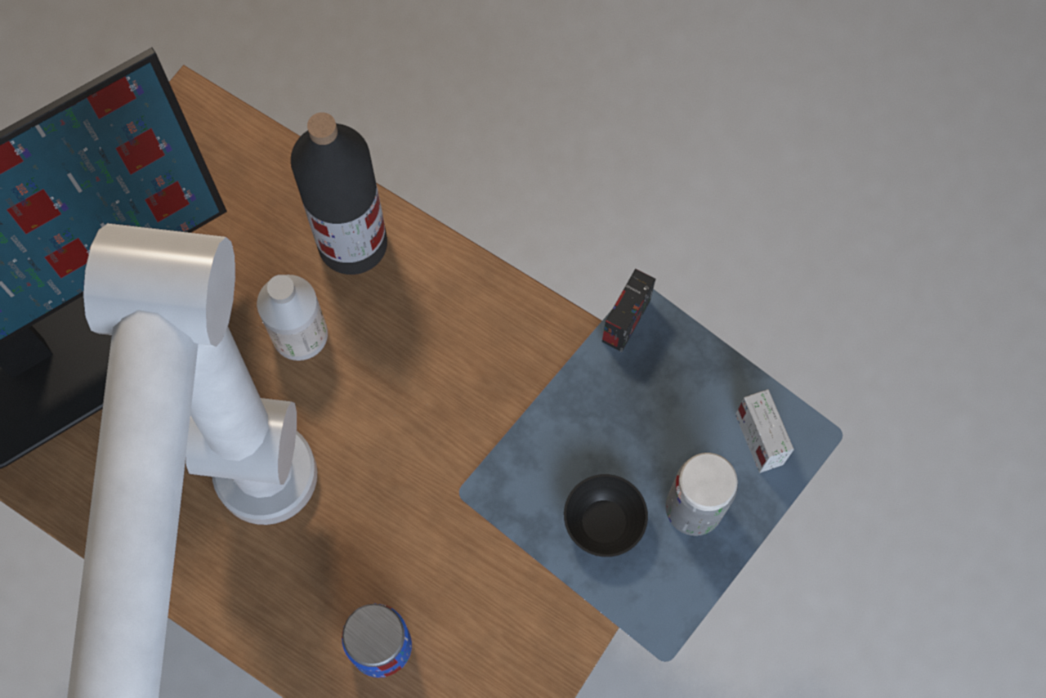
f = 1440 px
<question>Answer this for the image: point (969, 277) closer to the camera than the bottle @ (340, 194)? Write 1 for yes and 0 for no.</question>
<answer>0</answer>
<question>Would the bowl @ (605, 515) be farther from the viewpoint than point (619, 638)? Write 1 for yes and 0 for no.</question>
<answer>0</answer>
<question>camera to the box @ (628, 310) distance pls</question>
<answer>About 1.70 meters</answer>
<question>From where this photo was taken, how far away is point (1016, 197)?</question>
<answer>About 2.75 meters</answer>
<question>Is the distance from the camera to point (715, 309) smaller than the distance from the camera to point (584, 521)? Write 1 for yes and 0 for no.</question>
<answer>0</answer>
<question>Can you tell how far point (708, 629) is from the camera?</question>
<answer>About 2.48 meters</answer>
<question>the depth at point (35, 401)?</question>
<answer>About 1.73 meters</answer>
